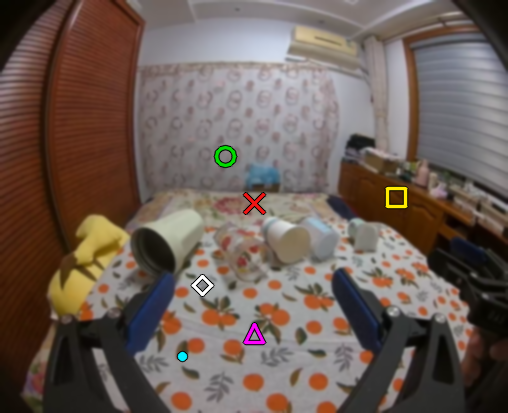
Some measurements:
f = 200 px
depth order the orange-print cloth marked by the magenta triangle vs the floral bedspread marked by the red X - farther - the floral bedspread
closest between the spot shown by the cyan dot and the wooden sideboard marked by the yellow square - the spot shown by the cyan dot
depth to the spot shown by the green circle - 81.8 inches
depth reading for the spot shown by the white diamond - 10.9 inches
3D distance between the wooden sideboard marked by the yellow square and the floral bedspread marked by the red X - 46.9 inches
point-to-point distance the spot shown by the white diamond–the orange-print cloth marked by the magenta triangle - 4.5 inches
